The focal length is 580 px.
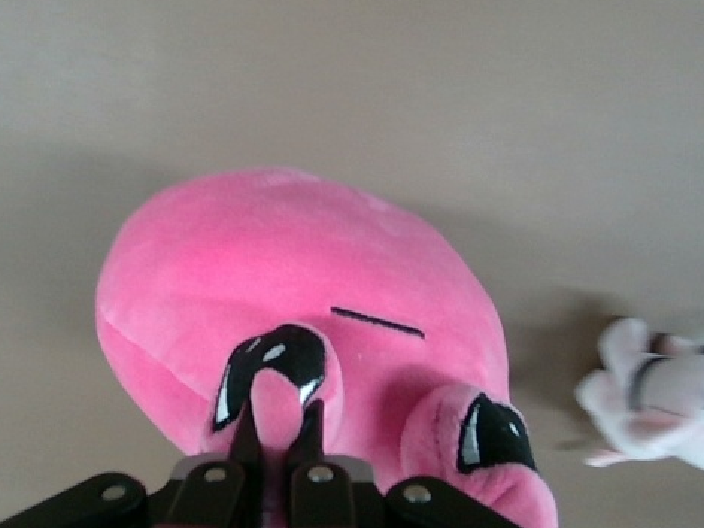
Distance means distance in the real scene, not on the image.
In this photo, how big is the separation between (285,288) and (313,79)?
0.323 meters

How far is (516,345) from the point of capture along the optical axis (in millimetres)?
554

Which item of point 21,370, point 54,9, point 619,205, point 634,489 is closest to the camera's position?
point 54,9

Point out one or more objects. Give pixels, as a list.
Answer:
- toy (300,318)

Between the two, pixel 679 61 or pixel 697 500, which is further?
pixel 697 500

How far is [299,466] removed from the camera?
0.413ft

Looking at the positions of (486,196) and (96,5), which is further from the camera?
(486,196)

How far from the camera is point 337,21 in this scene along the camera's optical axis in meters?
0.468

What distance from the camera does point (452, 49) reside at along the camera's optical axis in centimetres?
48.7

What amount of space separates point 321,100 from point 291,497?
0.412m

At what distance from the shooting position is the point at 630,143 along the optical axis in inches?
20.86

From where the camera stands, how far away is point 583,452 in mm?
590

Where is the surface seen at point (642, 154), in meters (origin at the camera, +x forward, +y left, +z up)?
(0.534, -0.263, 0.100)

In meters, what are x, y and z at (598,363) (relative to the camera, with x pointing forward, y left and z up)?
(0.571, -0.235, -0.094)

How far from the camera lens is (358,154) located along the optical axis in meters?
0.494

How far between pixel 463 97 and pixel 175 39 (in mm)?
246

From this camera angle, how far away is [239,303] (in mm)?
194

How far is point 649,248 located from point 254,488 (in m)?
0.523
